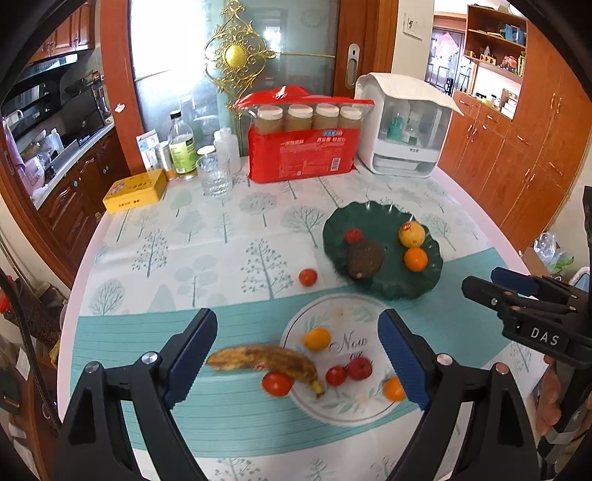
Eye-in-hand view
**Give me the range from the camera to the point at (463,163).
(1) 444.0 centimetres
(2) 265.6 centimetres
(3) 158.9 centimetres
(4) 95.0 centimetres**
3

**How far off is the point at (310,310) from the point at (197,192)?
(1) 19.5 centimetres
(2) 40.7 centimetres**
2

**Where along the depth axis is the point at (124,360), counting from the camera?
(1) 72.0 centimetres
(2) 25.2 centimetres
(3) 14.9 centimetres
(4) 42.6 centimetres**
2

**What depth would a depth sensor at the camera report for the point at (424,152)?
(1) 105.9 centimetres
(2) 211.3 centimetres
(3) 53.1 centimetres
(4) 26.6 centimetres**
3

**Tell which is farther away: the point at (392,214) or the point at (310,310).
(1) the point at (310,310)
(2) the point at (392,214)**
2

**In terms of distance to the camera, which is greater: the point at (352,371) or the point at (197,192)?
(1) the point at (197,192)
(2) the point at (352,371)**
1

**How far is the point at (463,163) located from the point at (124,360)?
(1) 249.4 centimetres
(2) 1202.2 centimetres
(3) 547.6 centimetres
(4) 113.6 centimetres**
1

